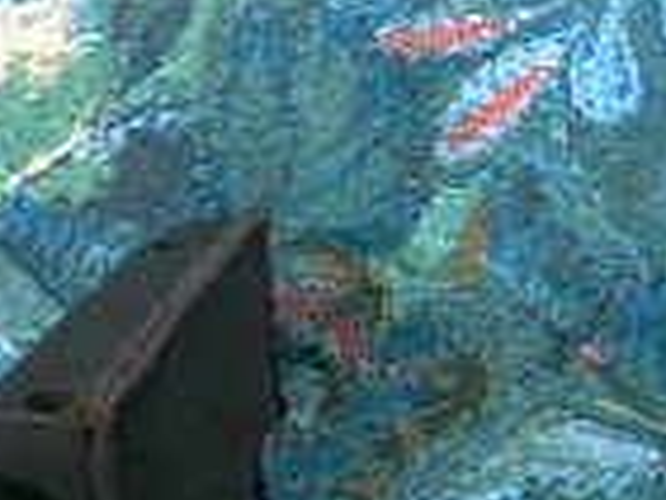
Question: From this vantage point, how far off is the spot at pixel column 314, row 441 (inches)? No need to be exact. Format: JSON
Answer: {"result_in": 4}

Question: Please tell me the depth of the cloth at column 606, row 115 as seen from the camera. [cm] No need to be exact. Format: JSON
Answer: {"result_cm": 11}

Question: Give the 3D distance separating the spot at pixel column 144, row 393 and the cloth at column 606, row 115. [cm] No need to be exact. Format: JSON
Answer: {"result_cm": 7}

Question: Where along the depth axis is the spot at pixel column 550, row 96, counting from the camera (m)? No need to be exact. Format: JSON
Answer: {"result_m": 0.12}

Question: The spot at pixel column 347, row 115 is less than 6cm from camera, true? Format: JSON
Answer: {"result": false}

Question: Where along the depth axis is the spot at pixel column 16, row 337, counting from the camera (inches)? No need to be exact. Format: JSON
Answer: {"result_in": 4}

